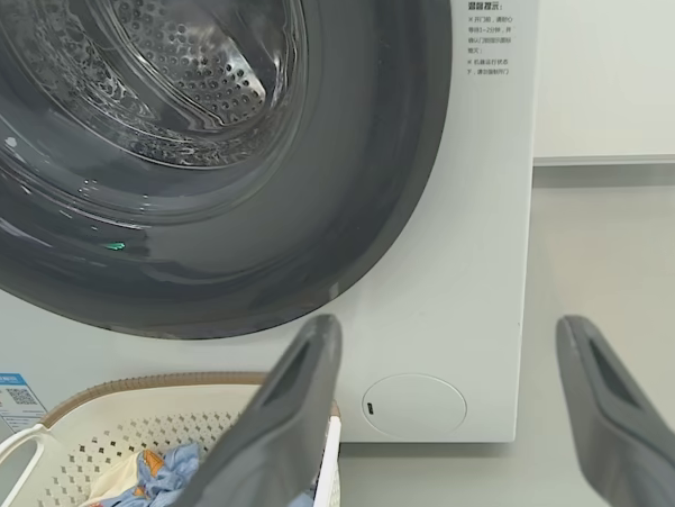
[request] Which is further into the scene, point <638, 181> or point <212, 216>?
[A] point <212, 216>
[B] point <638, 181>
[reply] [B]
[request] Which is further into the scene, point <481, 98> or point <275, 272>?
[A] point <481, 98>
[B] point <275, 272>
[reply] [B]
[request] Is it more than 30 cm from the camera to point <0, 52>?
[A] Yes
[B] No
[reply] [A]
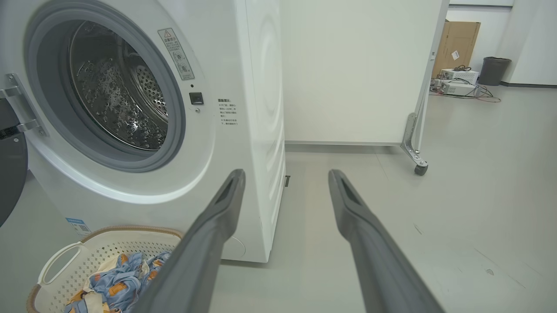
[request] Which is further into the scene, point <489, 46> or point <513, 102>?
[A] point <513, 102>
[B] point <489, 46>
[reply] [B]
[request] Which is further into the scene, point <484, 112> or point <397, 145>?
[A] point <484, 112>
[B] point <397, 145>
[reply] [A]
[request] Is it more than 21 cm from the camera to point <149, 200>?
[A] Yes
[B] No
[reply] [A]
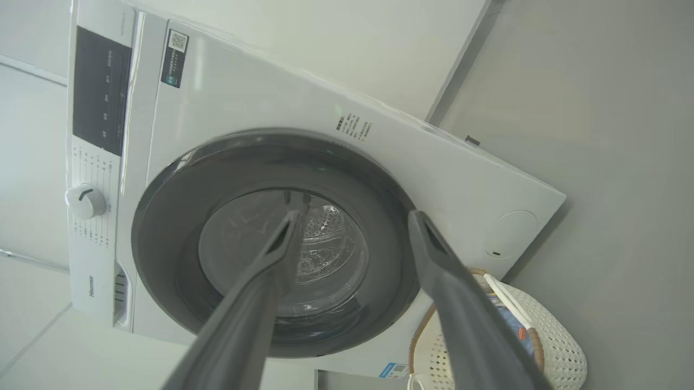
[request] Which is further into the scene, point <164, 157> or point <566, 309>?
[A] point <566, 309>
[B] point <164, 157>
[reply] [A]
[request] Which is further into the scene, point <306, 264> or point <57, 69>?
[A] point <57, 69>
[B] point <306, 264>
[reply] [A]
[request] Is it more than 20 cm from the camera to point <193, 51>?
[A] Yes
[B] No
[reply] [A]
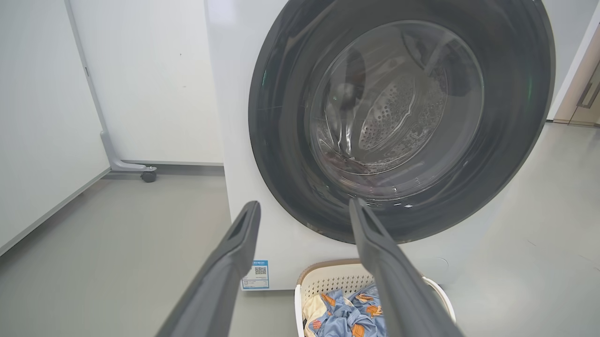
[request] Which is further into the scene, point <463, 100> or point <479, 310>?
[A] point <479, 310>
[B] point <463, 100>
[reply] [A]
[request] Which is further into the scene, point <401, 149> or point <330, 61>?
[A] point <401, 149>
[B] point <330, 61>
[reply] [A]
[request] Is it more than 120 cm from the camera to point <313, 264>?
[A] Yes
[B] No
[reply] [B]
